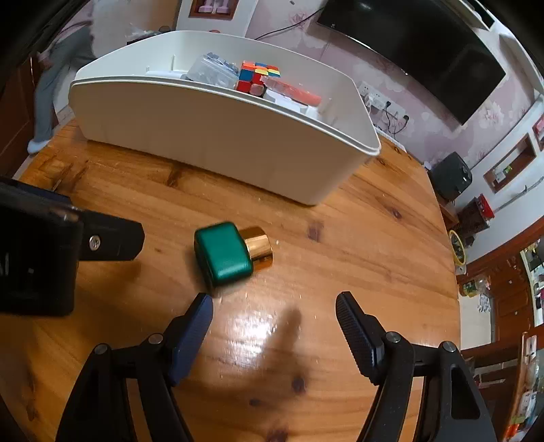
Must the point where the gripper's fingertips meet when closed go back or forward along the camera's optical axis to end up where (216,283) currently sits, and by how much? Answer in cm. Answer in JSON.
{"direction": "back", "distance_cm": 2.3}

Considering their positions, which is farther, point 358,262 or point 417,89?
point 417,89

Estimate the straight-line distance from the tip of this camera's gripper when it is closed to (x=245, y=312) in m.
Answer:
0.025

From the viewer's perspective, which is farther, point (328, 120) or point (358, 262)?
point (328, 120)

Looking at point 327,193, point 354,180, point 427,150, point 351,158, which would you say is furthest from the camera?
point 427,150

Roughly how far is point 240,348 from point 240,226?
0.090 metres

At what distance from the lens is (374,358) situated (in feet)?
0.212

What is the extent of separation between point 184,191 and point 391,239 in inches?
8.66

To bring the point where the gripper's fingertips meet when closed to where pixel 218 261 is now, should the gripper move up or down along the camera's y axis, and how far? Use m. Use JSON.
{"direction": "up", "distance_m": 0.025}

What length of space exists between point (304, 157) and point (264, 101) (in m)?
0.049

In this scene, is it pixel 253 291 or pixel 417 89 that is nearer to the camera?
pixel 253 291

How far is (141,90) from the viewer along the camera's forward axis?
9.6 centimetres

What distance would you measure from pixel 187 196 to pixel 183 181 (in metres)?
0.017

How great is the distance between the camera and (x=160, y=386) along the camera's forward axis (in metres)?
0.048

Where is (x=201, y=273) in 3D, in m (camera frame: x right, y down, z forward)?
(-0.050, 0.022, 0.134)

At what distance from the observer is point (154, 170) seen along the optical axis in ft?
0.515

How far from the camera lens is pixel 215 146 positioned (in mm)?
143

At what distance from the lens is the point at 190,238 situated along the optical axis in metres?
0.144

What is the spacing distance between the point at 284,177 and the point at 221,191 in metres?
0.054

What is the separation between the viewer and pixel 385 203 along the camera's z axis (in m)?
0.244

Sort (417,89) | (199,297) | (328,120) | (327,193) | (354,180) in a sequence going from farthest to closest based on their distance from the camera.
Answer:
1. (417,89)
2. (328,120)
3. (354,180)
4. (327,193)
5. (199,297)

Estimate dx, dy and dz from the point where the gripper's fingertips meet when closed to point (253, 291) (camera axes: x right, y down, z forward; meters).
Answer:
(-0.016, -0.001, 0.013)

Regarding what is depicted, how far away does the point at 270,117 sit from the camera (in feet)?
0.371

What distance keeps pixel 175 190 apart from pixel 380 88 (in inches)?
50.62

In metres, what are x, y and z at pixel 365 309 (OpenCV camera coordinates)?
(0.079, 0.061, 0.165)

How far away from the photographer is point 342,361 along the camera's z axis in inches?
5.42

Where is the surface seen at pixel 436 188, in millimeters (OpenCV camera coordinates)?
(1043, -334, 1038)
